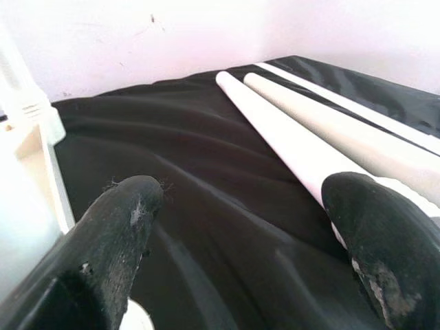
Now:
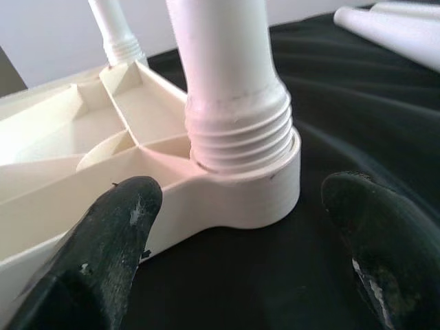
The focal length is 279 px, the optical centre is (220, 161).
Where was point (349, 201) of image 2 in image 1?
on the gripper
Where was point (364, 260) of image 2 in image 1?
on the gripper
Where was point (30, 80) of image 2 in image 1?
out of view
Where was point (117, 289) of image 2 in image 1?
on the gripper
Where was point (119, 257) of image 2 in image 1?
on the gripper
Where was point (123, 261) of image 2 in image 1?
on the gripper
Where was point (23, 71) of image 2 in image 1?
out of view
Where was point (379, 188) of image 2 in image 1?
on the gripper
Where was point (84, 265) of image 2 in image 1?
on the gripper
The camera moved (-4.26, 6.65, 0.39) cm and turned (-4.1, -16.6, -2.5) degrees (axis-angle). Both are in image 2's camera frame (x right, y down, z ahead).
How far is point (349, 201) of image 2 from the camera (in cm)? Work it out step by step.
Same point in image 1: it moves with the camera, so can't triangulate
Estimated depth ≈ 8.4 cm
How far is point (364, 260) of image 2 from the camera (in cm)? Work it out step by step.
Same point in image 1: it moves with the camera, so can't triangulate
Estimated depth ≈ 7.5 cm
